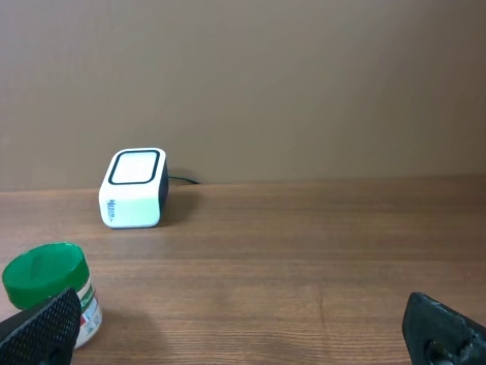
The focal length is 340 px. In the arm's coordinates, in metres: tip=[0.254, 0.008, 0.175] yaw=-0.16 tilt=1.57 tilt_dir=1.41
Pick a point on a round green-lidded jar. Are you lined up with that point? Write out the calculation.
Round green-lidded jar: pixel (44, 279)
Where the gripper would land if lowered straight down: below the picture
Gap right in the picture ~ -0.169 m
Gap up in the picture ~ 0.146 m
Picture right, in the arm's axes = (cos(yaw), sin(yaw)) = (cos(-0.16), sin(-0.16)) = (0.987, -0.159)
Picture up, in the arm's axes = (-sin(yaw), cos(yaw)) = (0.159, 0.987)
Move = gap right * picture right + gap up * picture up = -0.169 * (0.987, -0.159) + 0.146 * (0.159, 0.987) = (-0.144, 0.171) m
Target = tip + move = (0.254, 0.008) + (-0.144, 0.171) = (0.110, 0.179) m
Distance to move = sqrt((-0.144)**2 + 0.171**2) = 0.224 m
Lined up (within 0.02 m)? 0.224 >= 0.02, so no
